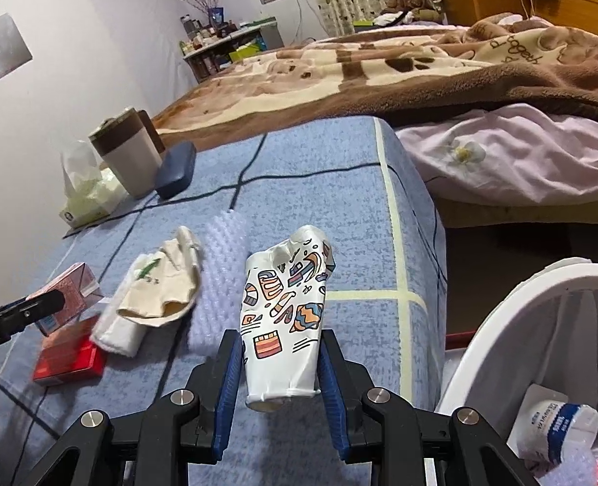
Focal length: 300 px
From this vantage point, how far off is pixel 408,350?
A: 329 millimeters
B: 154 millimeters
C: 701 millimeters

B

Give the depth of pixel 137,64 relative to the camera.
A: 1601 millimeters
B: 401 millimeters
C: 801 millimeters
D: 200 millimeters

A

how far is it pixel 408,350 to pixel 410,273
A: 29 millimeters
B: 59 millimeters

B

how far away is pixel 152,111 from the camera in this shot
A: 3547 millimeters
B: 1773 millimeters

B

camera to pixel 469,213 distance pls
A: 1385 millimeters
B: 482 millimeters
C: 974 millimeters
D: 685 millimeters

B

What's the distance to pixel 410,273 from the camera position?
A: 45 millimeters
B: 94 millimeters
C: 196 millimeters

C

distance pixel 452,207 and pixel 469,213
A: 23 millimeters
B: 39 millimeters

B

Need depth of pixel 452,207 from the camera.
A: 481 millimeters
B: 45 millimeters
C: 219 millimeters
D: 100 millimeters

A

